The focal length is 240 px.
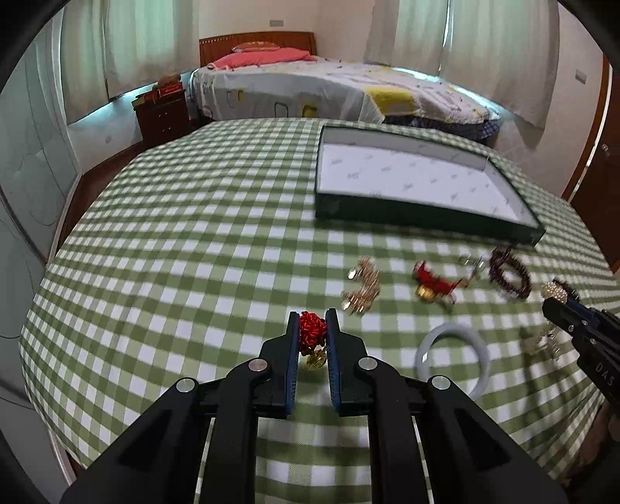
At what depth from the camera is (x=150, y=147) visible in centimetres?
151.4

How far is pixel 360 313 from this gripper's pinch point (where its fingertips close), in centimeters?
6.0

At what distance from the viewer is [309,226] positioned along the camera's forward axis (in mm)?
238

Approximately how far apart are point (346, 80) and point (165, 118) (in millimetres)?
1704

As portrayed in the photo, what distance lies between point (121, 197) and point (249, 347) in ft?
1.095

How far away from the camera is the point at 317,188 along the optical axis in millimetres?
224

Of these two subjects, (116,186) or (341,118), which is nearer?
(116,186)

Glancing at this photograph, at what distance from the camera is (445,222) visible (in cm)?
23.0

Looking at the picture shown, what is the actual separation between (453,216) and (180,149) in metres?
0.479

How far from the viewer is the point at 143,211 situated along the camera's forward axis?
0.845ft

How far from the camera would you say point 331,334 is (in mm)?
96

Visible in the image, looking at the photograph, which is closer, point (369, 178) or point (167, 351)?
point (167, 351)

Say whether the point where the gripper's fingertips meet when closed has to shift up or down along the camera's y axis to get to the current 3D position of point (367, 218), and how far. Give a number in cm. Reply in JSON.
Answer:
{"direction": "up", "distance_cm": 7.7}

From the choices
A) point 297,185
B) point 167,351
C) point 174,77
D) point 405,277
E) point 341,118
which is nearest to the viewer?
point 167,351

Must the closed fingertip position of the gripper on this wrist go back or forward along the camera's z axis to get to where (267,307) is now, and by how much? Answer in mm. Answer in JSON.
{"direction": "forward", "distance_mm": 49}

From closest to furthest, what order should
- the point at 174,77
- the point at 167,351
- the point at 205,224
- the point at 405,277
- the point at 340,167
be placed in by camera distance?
the point at 167,351 < the point at 405,277 < the point at 205,224 < the point at 340,167 < the point at 174,77

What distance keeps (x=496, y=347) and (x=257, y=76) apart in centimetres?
119.7

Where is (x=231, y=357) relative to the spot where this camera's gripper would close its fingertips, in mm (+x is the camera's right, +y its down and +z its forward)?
(-58, 34, 21)

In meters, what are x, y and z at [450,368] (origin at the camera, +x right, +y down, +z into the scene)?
(0.104, 0.083, 0.146)

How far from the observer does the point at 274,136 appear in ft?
1.295

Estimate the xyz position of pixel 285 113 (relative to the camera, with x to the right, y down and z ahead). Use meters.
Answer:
(-0.108, -0.558, 0.779)

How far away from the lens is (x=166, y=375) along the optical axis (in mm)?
136

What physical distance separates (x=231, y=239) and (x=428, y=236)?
8.09 inches

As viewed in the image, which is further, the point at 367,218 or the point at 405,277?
the point at 367,218

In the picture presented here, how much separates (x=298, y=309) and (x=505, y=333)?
0.637 feet

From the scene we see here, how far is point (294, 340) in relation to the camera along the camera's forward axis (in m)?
0.090

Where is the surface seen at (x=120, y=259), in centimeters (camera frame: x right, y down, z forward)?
(-21.9, 0.0, 20.4)
